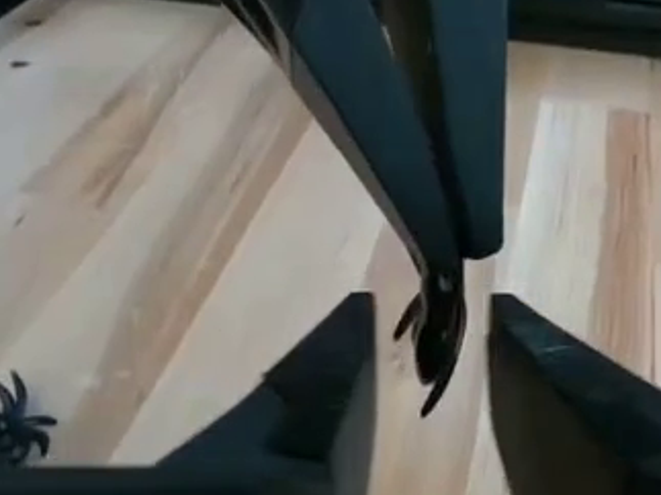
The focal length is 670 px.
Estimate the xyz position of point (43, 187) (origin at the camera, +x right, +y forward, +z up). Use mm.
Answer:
(-104, 249, 22)

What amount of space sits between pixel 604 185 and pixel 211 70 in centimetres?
17.6

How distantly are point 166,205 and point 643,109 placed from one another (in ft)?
0.63

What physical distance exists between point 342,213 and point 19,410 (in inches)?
4.41

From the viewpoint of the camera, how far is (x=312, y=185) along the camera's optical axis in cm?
24.1

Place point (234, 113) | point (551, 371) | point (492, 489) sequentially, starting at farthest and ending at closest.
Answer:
point (234, 113)
point (492, 489)
point (551, 371)

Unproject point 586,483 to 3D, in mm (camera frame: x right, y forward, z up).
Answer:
(27, 68, -25)

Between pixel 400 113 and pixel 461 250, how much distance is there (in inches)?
0.79

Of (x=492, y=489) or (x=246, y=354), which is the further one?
(x=246, y=354)

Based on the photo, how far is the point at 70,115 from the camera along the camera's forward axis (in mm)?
282

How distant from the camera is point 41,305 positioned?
208mm

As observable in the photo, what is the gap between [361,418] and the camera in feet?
0.25

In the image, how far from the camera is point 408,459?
165 mm

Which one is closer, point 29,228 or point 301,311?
point 301,311

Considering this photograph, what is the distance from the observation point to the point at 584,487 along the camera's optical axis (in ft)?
0.23

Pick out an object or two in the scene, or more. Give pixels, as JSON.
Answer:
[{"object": "small black trinket", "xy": [434, 342]}]

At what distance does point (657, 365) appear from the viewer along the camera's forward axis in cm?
17.9

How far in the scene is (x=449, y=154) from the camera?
0.08m
